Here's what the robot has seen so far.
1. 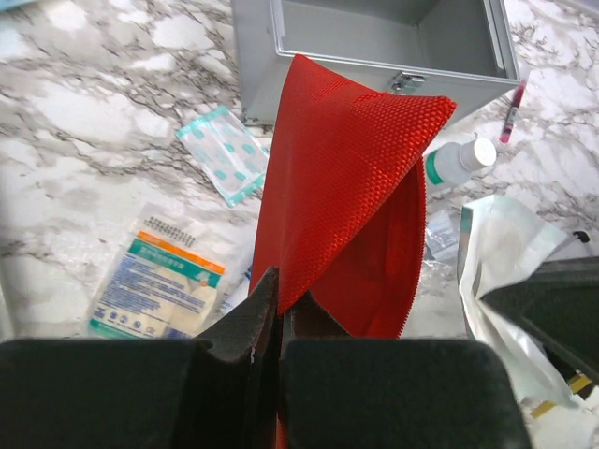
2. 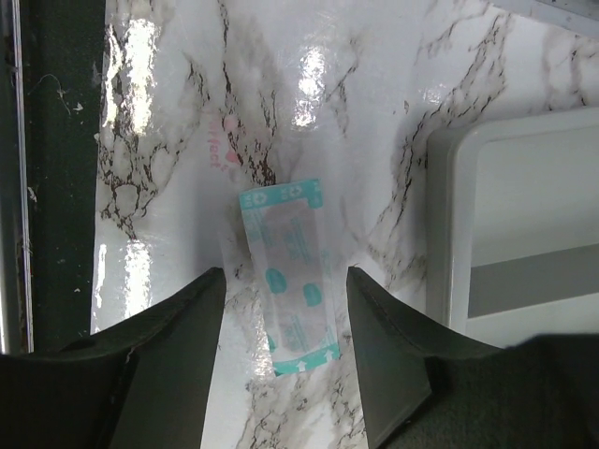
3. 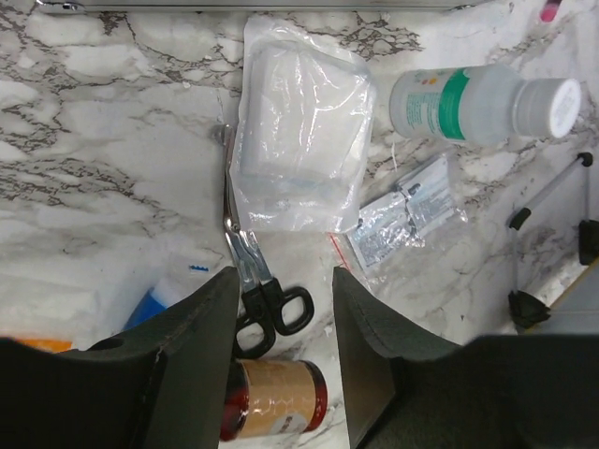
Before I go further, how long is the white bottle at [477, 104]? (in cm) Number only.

10.6

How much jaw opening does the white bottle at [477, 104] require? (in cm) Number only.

4.4

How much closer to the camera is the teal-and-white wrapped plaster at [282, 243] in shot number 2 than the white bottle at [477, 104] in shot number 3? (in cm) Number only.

4.9

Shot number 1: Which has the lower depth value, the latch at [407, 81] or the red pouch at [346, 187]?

red pouch

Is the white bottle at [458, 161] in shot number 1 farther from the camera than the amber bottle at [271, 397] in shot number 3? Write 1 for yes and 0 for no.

1

